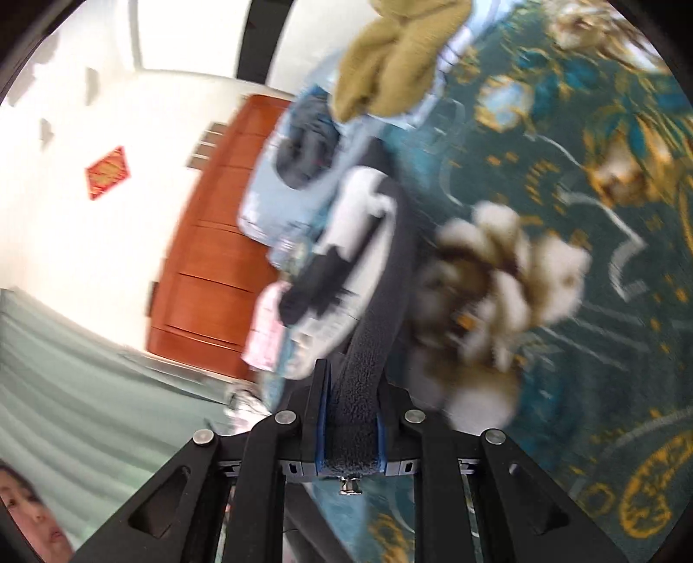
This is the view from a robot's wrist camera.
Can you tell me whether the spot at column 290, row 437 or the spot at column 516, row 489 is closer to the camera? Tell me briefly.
The spot at column 516, row 489 is nearer the lens.
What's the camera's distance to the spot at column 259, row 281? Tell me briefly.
It's roughly 1.238 m from the lens.
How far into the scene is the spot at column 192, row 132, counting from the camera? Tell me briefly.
About 1.277 m from the camera.
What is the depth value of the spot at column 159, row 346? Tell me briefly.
1.044 m or so.
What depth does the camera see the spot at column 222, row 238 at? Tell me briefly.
It's about 1.181 m away.
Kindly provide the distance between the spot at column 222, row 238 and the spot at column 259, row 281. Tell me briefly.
roughly 0.287 m
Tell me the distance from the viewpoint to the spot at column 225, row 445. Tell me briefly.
Maybe 0.064 m.
